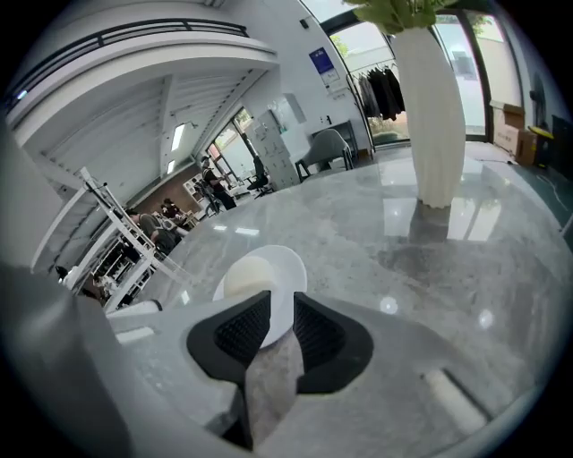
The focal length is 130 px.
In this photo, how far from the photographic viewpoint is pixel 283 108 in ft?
6.860

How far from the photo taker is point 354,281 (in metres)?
0.125

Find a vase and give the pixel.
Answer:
[439, 116]

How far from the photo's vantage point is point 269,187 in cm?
387.2

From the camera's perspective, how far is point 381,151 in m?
2.099

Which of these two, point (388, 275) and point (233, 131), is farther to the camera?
point (233, 131)

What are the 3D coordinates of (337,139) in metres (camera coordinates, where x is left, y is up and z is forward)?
(-0.488, 0.805, 1.063)

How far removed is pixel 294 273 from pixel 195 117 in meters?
4.304

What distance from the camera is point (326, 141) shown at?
114.9 cm

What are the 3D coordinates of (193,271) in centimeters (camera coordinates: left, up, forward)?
(24.1, -12.0, 31.5)

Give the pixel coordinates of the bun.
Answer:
(246, 275)

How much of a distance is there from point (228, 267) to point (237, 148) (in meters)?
4.857

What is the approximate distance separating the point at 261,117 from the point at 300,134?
3.106ft

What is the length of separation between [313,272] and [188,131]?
470.7 centimetres

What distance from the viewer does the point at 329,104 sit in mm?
1898

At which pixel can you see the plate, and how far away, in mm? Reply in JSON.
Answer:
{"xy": [279, 267], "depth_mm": 188}

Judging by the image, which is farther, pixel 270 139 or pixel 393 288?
pixel 270 139

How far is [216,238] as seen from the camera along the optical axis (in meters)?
0.413

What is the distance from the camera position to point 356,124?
1.934 metres

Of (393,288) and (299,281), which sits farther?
(299,281)
